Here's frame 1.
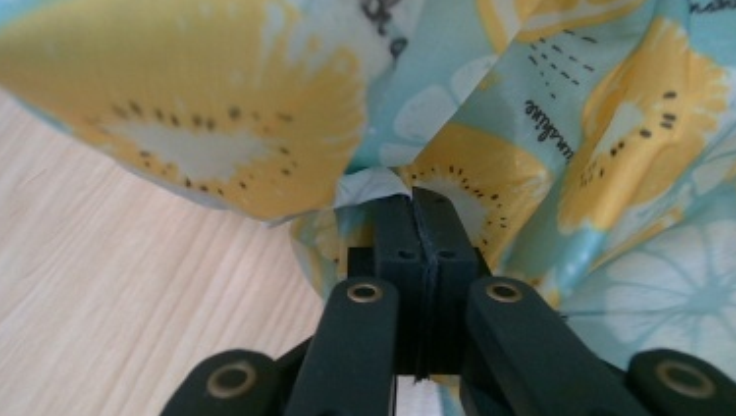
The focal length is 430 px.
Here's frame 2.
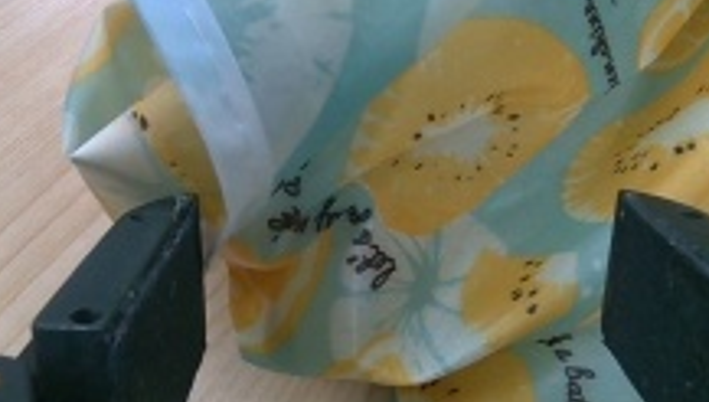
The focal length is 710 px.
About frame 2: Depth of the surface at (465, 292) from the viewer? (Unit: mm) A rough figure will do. 143mm from the camera.
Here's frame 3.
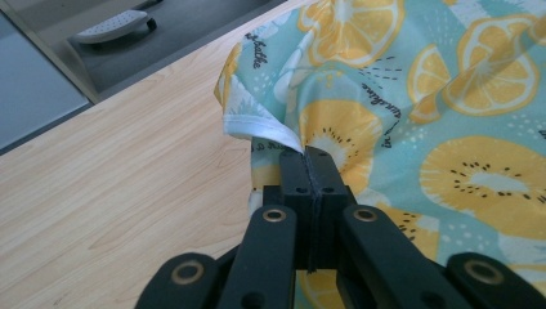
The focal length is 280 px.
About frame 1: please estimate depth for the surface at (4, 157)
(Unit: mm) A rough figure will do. Estimated at 292mm.
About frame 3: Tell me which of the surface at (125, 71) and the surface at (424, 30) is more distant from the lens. Probably the surface at (125, 71).
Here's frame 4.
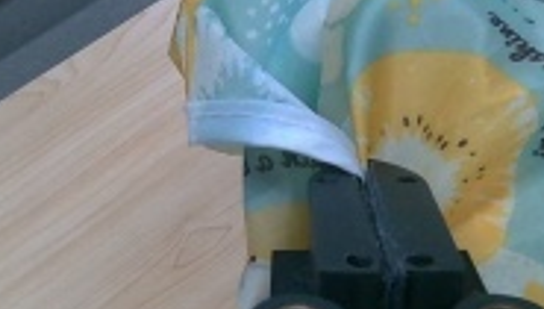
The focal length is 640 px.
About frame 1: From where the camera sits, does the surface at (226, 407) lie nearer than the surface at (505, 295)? yes
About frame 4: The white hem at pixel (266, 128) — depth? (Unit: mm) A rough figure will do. Looks like 109mm.
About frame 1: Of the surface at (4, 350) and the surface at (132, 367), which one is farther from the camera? The surface at (4, 350) is deeper.
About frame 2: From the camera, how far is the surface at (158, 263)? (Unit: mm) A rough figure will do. It's about 83mm away.
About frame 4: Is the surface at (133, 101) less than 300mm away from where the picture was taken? no
